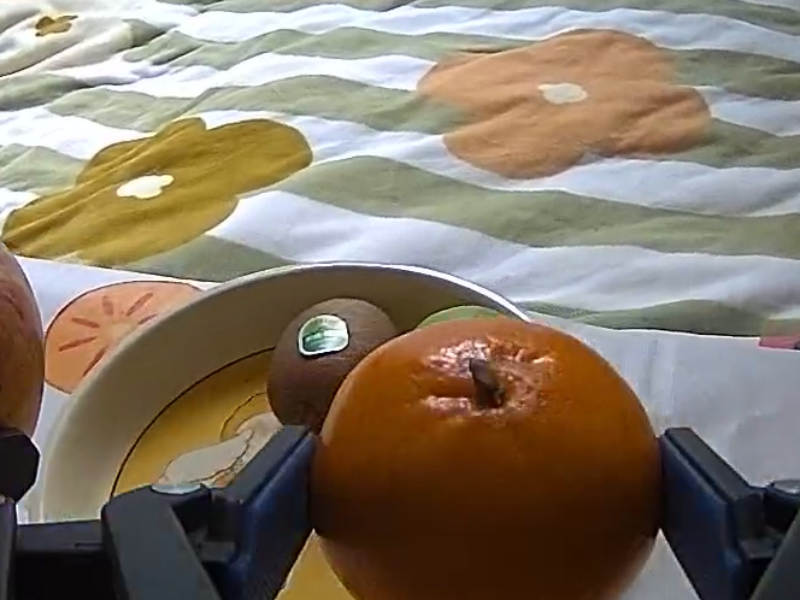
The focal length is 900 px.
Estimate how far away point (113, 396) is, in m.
0.33
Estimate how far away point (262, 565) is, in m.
0.10
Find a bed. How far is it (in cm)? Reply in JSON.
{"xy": [469, 117], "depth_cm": 86.3}
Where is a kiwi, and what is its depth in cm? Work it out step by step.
Pixel: (324, 352)
Opposite edges: (273, 412), (366, 301)
Size in the image = sqrt((366 - 273)^2 + (412 - 301)^2) = 145 px
True size ≈ 5.6 cm
Distance = focal length * true size / size in the image = 900 * 5.6 / 145 = 34.8 cm
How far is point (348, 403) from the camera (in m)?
0.13
